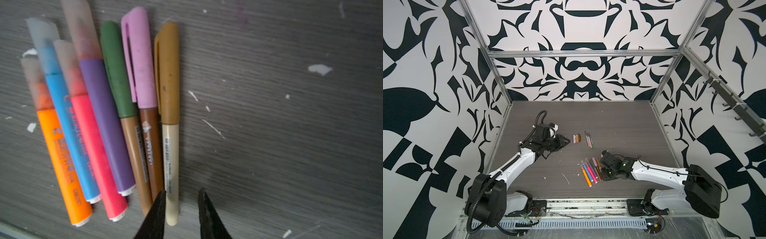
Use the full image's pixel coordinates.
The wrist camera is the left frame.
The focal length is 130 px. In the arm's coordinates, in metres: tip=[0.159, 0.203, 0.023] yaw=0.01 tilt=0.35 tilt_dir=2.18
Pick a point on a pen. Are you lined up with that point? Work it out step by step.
Pen: at (170, 165)
Spot straight below the gripper: (186, 182)
Error right in the image ~ -0.010 m
Error up in the image ~ 0.018 m
Image right, in the arm's axes = (cos(yaw), sin(yaw)) = (cos(0.01), sin(0.01)) = (1.000, 0.010)
Image up, in the arm's axes = (-sin(yaw), cos(yaw)) = (-0.010, 1.000)
Move = error right * image right + error up * image up = -0.010 * (1.000, 0.010) + 0.018 * (-0.010, 1.000) = (-0.010, 0.018) m
New position = tip + move = (0.159, 0.203) + (-0.010, 0.018) = (0.149, 0.221) m
Distance to move = sqrt((-0.010)**2 + 0.018**2) = 0.021 m
Lined up (within 0.02 m)? 0.021 >= 0.02, so no
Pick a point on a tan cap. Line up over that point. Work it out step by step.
Tan cap: at (170, 72)
Spot straight below the gripper: (186, 182)
Error right in the image ~ -0.008 m
Error up in the image ~ 0.079 m
Image right, in the arm's axes = (cos(yaw), sin(yaw)) = (cos(0.01), sin(0.01)) = (1.000, 0.010)
Image up, in the arm's axes = (-sin(yaw), cos(yaw)) = (-0.010, 1.000)
Move = error right * image right + error up * image up = -0.008 * (1.000, 0.010) + 0.079 * (-0.010, 1.000) = (-0.009, 0.079) m
New position = tip + move = (0.159, 0.203) + (-0.009, 0.079) = (0.150, 0.282) m
Distance to move = sqrt((-0.009)**2 + 0.079**2) = 0.080 m
Lined up already (within 0.02 m)? 0.080 >= 0.02, so no
